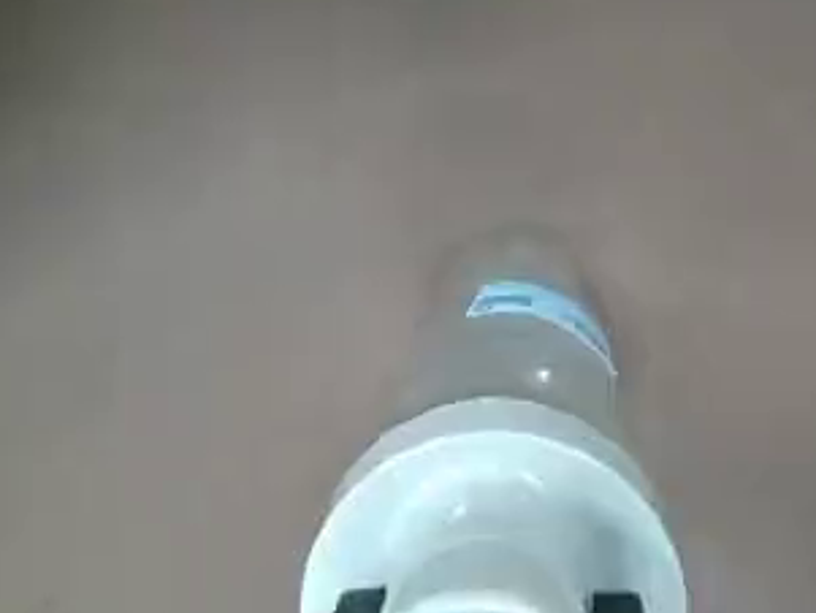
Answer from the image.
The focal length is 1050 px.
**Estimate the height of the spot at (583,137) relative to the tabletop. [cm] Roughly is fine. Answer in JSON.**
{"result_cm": 0}

